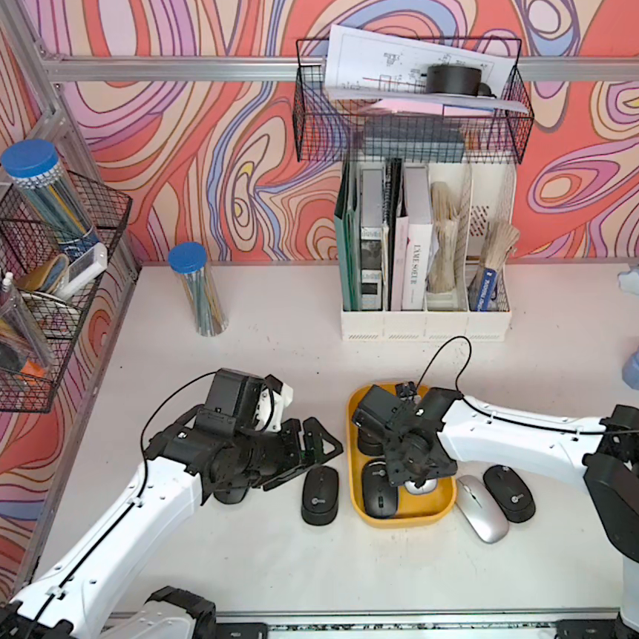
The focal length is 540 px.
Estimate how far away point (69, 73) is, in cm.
90.3
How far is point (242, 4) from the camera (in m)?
0.86
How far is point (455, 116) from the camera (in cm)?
80.0
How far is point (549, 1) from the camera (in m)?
0.86
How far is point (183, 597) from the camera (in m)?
0.68
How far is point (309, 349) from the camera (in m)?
1.09
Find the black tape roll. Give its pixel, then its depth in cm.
(441, 79), 84.2 cm
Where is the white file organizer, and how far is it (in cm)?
(426, 250), 96.4 cm
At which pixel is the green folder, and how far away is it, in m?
(348, 223), 0.885 m
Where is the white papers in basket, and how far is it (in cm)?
(358, 61), 86.8 cm
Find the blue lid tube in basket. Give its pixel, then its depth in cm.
(34, 167), 70.4 cm
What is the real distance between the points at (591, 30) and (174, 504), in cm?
92.7
